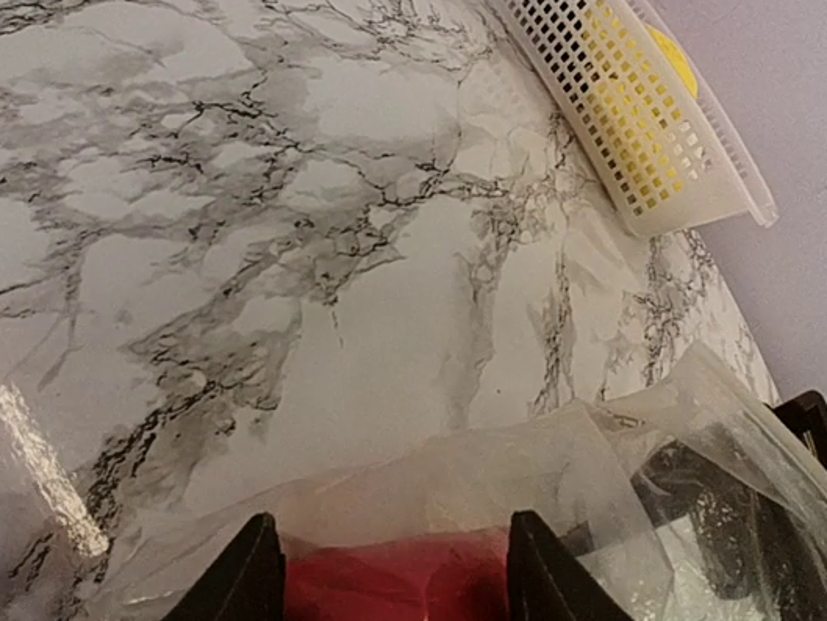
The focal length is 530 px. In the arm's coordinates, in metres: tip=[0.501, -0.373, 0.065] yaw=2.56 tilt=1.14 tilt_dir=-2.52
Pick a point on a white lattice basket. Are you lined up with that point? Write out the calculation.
White lattice basket: pixel (566, 21)
Going straight down, the gripper lands at: (394, 538)
Offset right in the picture ≈ 0.174 m
Offset up in the picture ≈ 0.360 m
Picture right, in the arm's axes = (cos(yaw), sin(yaw)) = (cos(2.56), sin(2.56)) = (-0.836, 0.549)
Picture up, in the arm's axes = (-sin(yaw), cos(yaw)) = (-0.549, -0.836)
Move = offset right * picture right + offset up * picture up = 0.174 * (-0.836, 0.549) + 0.360 * (-0.549, -0.836) = (-0.343, -0.205) m
Goal = tip + move = (0.501, -0.373) + (-0.343, -0.205) = (0.158, -0.578) m
Distance to move = sqrt((-0.343)^2 + (-0.205)^2) = 0.400 m
Lined up (within 0.02 m)? 0.400 >= 0.02, so no
